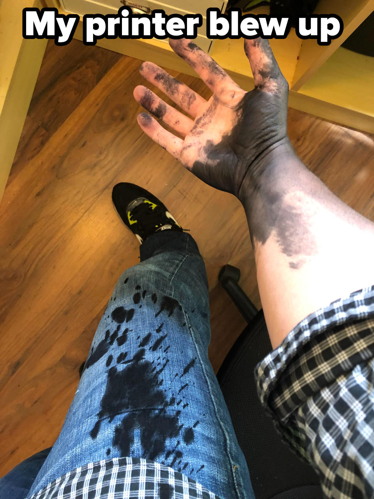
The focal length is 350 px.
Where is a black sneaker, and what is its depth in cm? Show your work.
Position in the image: (142, 211)
Edges: (112, 190), (182, 231)
Size in pixels = √((182 − 112)² + (231 − 190)²) = 81 px
Actual size ≈ 18.0 cm
Depth = focal length × actual size / size in pixels = 350 × 18.0 / 81 = 77.8 cm
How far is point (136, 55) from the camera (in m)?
0.824
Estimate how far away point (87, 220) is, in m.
0.803
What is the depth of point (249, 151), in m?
0.530
